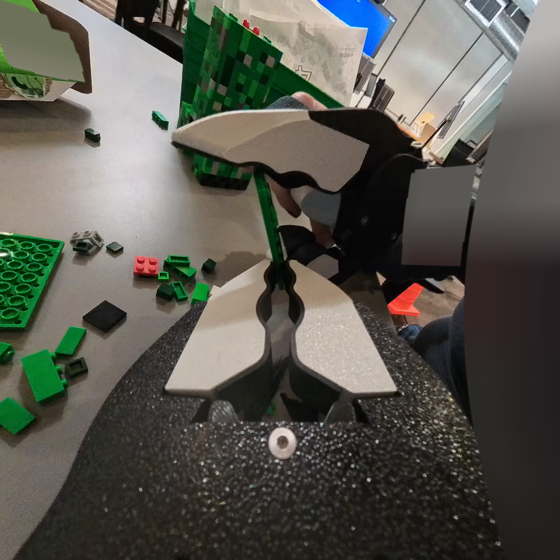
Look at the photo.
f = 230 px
[request] Measure how much further back the spot at pixel x=418, y=97 is relative to the spot at pixel x=320, y=221. Give it in centimeters. Just the number.
[reply] 455.2
[request] Where along the depth axis is the spot at pixel x=132, y=101, counting from the camera? Give it in centimeters. Just the number.
[reply] 33.2
[request] How far back from the lens is the spot at pixel x=332, y=209? Give it in centimeters. Just the number.
[reply] 15.4
[request] The spot at pixel x=473, y=124 is how far from the camera? Give it in centimeters. Just the number.
[reply] 444.1
